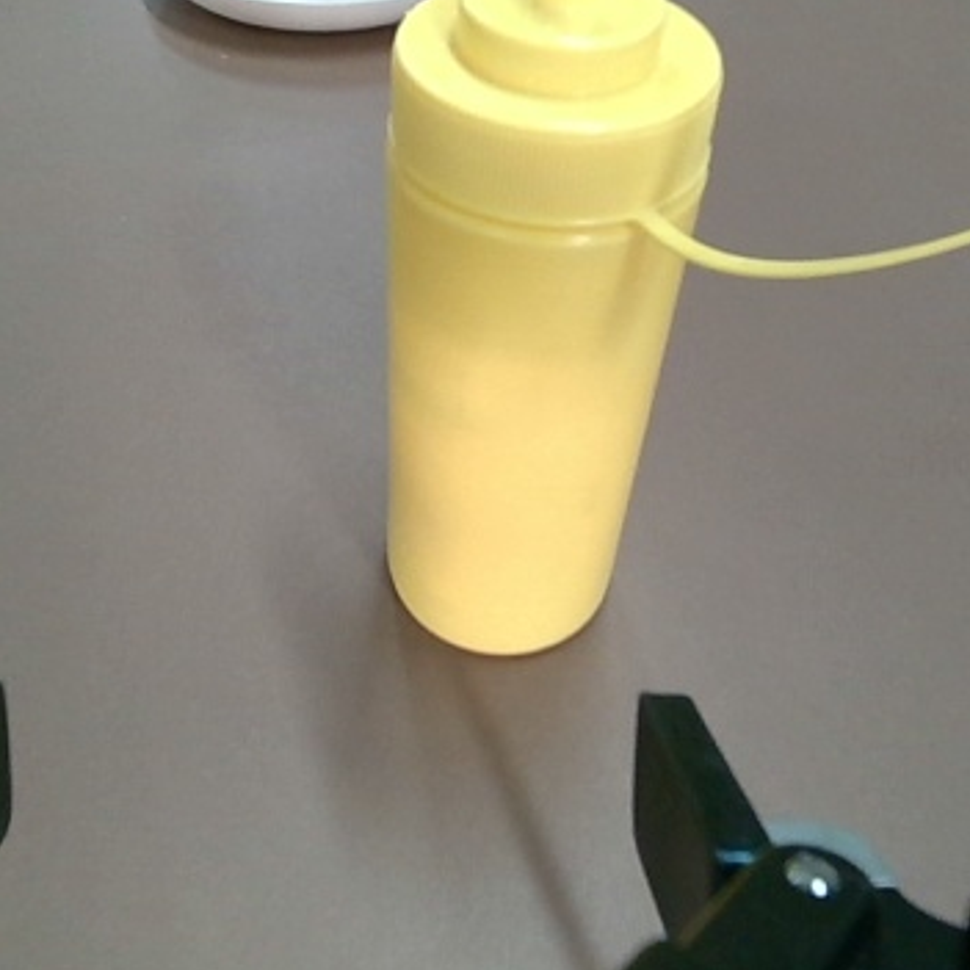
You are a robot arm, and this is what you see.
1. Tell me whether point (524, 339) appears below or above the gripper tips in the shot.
above
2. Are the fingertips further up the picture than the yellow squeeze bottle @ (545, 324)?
no
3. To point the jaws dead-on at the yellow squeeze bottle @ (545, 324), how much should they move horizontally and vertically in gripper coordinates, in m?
right 0.039 m, up 0.055 m
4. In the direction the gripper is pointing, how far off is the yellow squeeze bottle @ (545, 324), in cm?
4.8 cm
